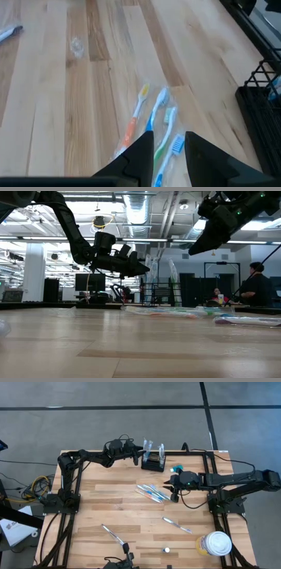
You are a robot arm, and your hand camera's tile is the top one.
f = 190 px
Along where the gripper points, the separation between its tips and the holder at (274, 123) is 17.1 centimetres.
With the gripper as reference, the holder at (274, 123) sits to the right.
